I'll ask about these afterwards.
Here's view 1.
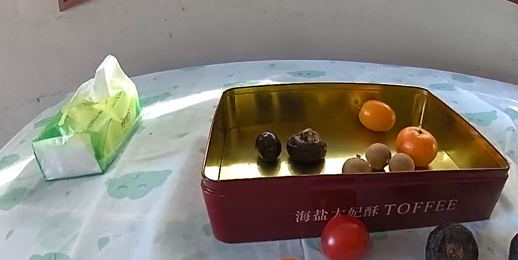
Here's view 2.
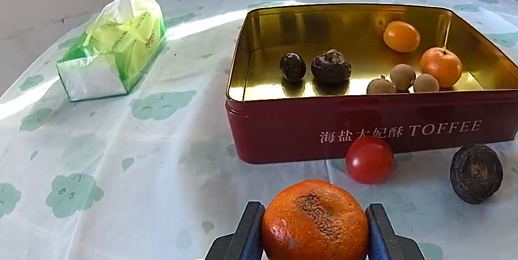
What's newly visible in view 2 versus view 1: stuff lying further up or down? down
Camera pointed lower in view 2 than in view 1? yes
